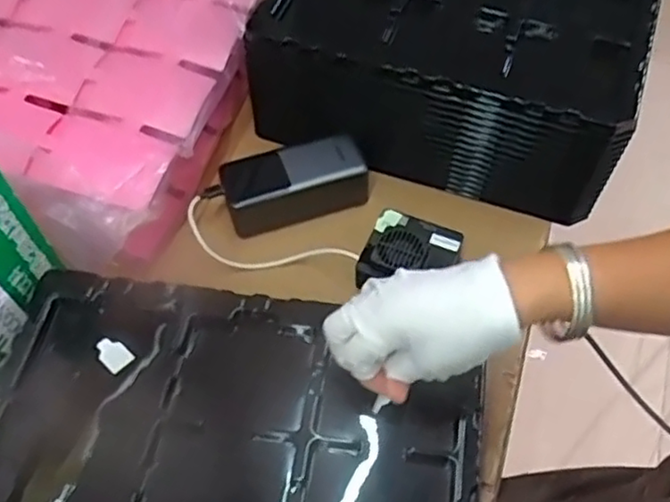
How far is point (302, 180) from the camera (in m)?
0.602
